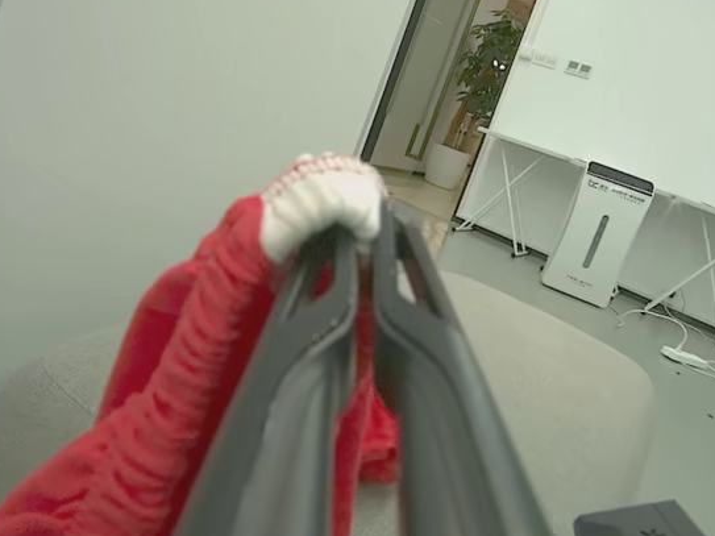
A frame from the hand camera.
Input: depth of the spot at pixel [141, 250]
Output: 1.07 m
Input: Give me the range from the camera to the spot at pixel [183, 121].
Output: 1.02 m
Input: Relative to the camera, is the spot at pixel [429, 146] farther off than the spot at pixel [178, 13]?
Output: yes
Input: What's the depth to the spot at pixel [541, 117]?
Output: 4.02 m
